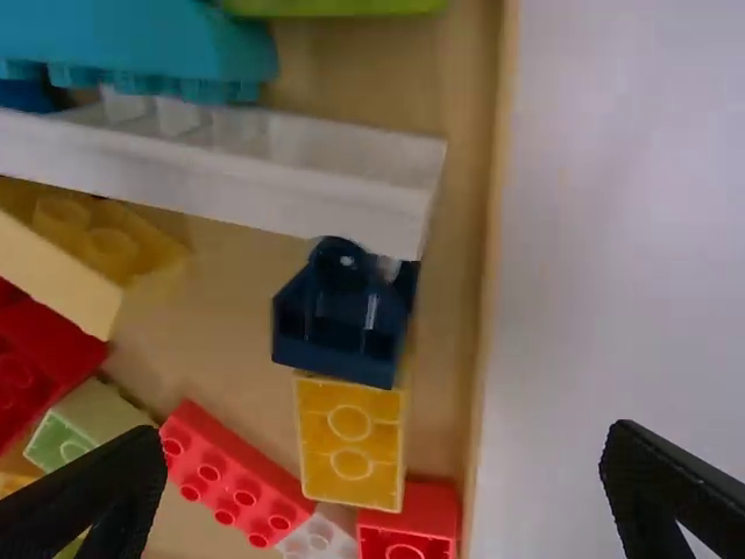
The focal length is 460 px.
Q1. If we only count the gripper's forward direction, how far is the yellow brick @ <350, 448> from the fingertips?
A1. 0.031 meters

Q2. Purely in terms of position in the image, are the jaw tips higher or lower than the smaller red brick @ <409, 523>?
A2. higher

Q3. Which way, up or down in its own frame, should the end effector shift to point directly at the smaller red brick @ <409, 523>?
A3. down

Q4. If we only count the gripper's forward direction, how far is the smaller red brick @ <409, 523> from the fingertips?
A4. 0.028 meters

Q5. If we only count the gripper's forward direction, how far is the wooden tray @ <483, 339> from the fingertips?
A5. 0.045 meters

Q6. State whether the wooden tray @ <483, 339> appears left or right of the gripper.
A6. right

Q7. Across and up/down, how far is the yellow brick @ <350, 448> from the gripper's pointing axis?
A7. left by 0.010 meters, down by 0.032 meters

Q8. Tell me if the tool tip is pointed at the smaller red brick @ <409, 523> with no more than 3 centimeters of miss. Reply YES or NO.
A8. NO

